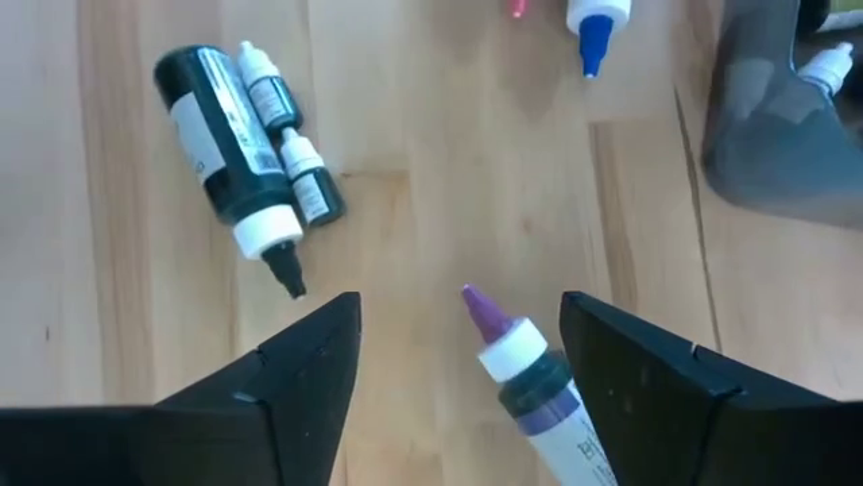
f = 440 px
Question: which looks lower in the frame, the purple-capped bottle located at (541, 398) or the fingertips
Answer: The purple-capped bottle located at (541, 398).

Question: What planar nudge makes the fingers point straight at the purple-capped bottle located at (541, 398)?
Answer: 1.3 inches right / 2.5 inches down.

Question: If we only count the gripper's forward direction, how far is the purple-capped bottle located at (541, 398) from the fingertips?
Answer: 1.8 inches.

